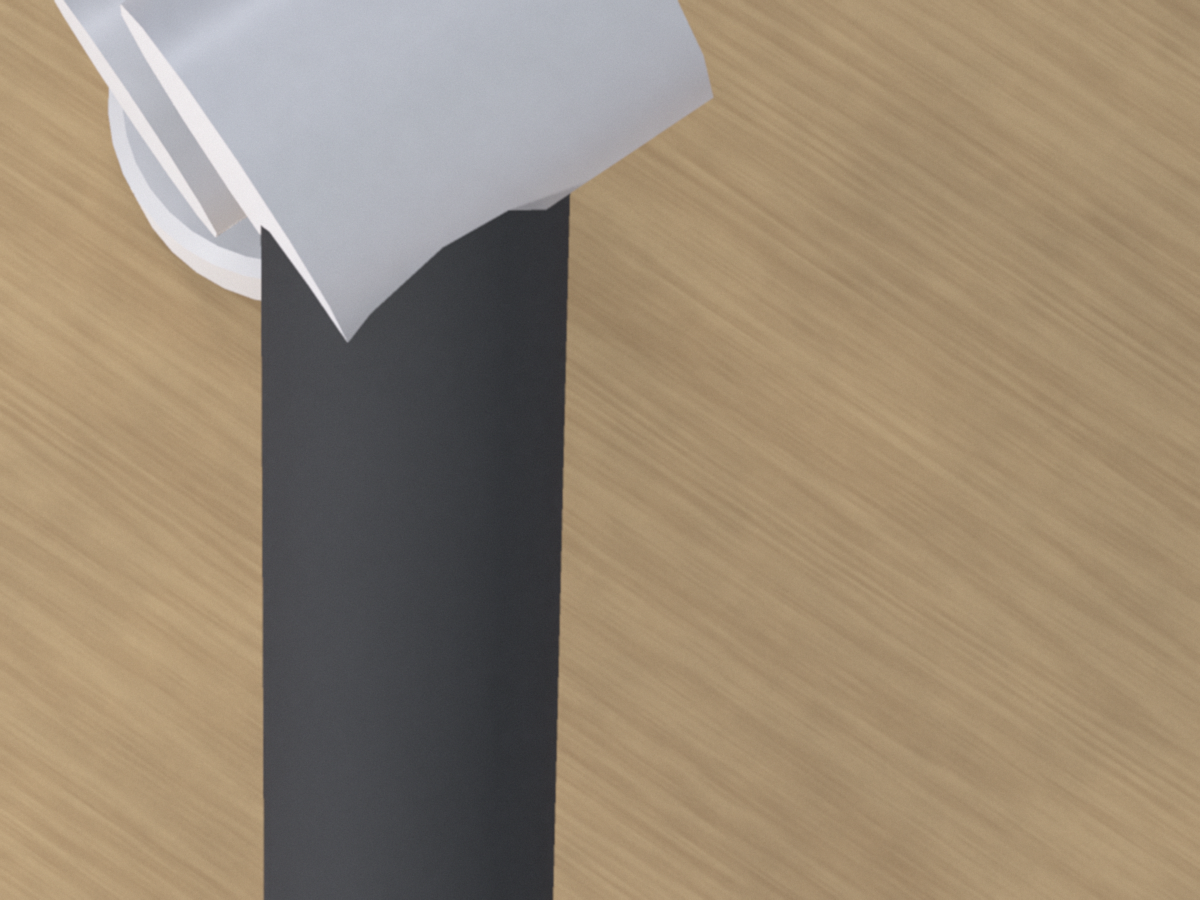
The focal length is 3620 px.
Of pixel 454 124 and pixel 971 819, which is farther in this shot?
pixel 971 819

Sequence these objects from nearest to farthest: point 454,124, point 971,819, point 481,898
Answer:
point 454,124 → point 481,898 → point 971,819

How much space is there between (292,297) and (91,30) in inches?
7.22

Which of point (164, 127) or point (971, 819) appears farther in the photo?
point (971, 819)

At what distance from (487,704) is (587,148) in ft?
0.344

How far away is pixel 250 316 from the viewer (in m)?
0.929

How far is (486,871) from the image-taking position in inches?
26.37

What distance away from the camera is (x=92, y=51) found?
32.72 inches

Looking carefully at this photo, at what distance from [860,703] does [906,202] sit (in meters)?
0.130

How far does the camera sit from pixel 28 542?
91.9 cm

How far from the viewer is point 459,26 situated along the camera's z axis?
60.9cm

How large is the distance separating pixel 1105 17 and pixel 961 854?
22.1 centimetres

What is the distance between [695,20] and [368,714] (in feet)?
1.100

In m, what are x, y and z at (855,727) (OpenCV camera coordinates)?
(0.064, 0.070, 0.910)

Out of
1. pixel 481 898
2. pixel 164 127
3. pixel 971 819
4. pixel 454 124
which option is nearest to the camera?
pixel 454 124

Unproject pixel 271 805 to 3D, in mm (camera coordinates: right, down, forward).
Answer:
(-62, 67, 678)

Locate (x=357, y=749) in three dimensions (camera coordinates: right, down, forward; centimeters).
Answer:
(-4.4, 5.5, 65.8)

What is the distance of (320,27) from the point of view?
608 mm

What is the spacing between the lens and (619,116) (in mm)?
627

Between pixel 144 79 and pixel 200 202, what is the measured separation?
0.105ft

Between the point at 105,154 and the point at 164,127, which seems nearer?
the point at 164,127

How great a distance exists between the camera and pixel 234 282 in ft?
2.994

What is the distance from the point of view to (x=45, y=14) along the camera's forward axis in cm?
94.3
